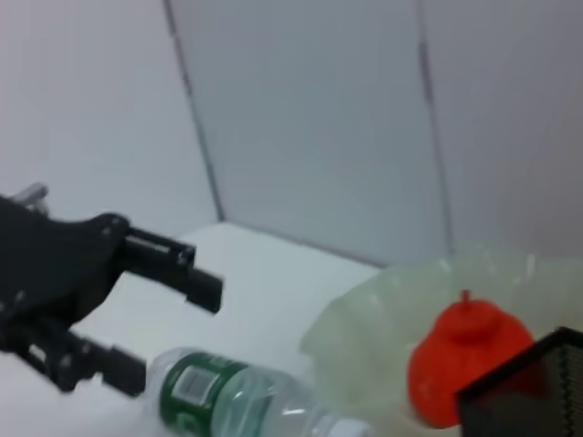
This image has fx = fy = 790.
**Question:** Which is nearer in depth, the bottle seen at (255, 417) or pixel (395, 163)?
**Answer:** bottle seen at (255, 417)

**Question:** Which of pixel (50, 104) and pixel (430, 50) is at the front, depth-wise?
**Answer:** pixel (430, 50)

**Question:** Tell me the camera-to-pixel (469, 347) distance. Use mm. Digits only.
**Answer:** 481

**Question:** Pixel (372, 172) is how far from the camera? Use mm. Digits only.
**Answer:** 724

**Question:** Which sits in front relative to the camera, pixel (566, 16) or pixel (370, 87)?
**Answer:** pixel (566, 16)

